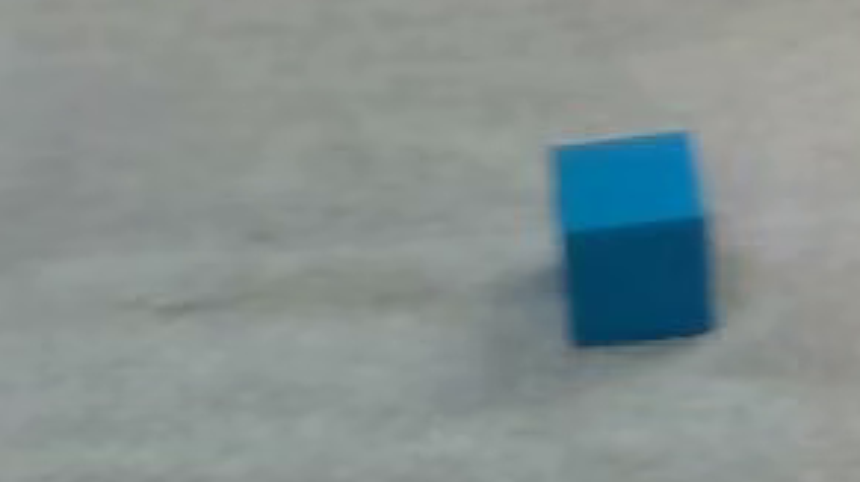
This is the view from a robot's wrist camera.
distance from camera to the small blue cube at x=633, y=223?
about 18.6 inches
Next: overall length of the small blue cube at x=633, y=223.
about 2.2 inches
The small blue cube at x=633, y=223 width?
about 1.5 inches
